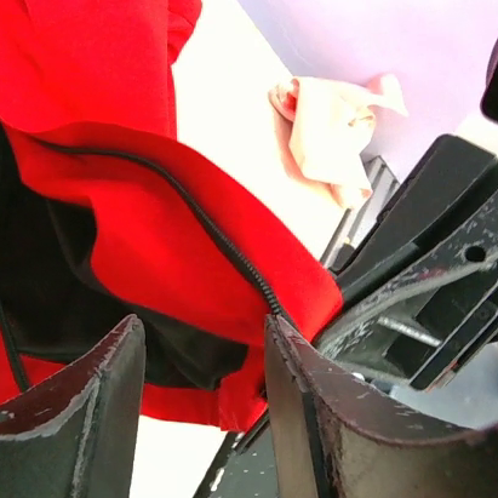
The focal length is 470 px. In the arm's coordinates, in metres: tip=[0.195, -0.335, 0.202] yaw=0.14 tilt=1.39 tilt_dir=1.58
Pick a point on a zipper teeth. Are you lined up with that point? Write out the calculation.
Zipper teeth: at (227, 247)
Going straight down, the gripper lands at: (28, 414)
Offset right in the picture ≈ 0.005 m
Offset up in the picture ≈ 0.028 m
Picture right, in the arm's axes = (cos(yaw), sin(yaw)) = (cos(0.14), sin(0.14)) = (0.990, 0.140)
Picture up, in the arm's axes = (-sin(yaw), cos(yaw)) = (-0.140, 0.990)
Move = offset right × picture right + offset up × picture up = 0.005 × (0.990, 0.140) + 0.028 × (-0.140, 0.990) = (0.001, 0.028) m
New position = tip + move = (0.195, -0.335) + (0.001, 0.028) = (0.196, -0.307) m
Length of the move = √(0.001² + 0.028²) = 0.028 m
Lined up (within 0.02 m)? 0.028 ≥ 0.02, so no
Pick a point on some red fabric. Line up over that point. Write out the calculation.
Red fabric: at (68, 57)
Going straight down, the gripper lands at: (28, 414)
Offset right in the picture ≈ -0.042 m, ignoring height (the point only appears right of the landing spot because of the viewpoint)
Offset up in the picture ≈ 0.166 m
Picture right, in the arm's axes = (cos(yaw), sin(yaw)) = (cos(0.14), sin(0.14)) = (0.990, 0.140)
Picture up, in the arm's axes = (-sin(yaw), cos(yaw)) = (-0.140, 0.990)
Move = offset right × picture right + offset up × picture up = -0.042 × (0.990, 0.140) + 0.166 × (-0.140, 0.990) = (-0.065, 0.158) m
New position = tip + move = (0.195, -0.335) + (-0.065, 0.158) = (0.130, -0.177) m
Length of the move = √((-0.065)² + 0.158²) = 0.171 m
Lined up before the move (within 0.02 m)? 0.171 ≥ 0.02, so no
